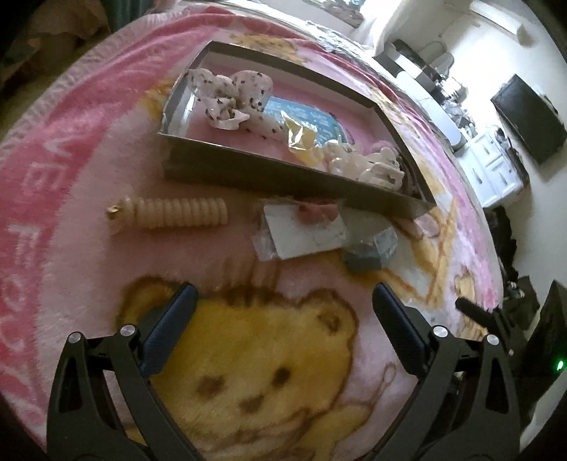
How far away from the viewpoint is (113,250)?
97 millimetres

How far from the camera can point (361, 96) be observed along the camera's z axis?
0.316m

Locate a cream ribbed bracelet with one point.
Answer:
[177,213]

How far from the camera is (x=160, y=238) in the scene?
11.3 centimetres

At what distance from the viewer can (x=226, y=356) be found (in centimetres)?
9.8

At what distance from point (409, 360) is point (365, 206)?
0.158 meters

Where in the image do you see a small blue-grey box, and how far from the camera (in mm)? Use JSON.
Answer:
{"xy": [372, 252], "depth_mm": 146}

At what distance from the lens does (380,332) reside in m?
0.145

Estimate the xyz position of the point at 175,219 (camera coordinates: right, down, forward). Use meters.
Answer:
(-0.061, -0.004, 0.115)

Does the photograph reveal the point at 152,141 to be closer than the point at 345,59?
Yes

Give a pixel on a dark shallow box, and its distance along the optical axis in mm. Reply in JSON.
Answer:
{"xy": [269, 177], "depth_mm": 147}

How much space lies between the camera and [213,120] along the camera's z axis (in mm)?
137

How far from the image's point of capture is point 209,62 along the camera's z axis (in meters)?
0.223

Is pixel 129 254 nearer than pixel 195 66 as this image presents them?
Yes

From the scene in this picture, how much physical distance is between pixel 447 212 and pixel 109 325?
507mm

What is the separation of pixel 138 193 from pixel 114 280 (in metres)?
0.059

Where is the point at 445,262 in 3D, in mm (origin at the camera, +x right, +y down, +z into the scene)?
(242, 54, 257)

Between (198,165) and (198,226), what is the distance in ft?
0.127

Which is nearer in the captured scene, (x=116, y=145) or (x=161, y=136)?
(x=161, y=136)

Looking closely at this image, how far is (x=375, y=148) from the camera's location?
25.0 centimetres
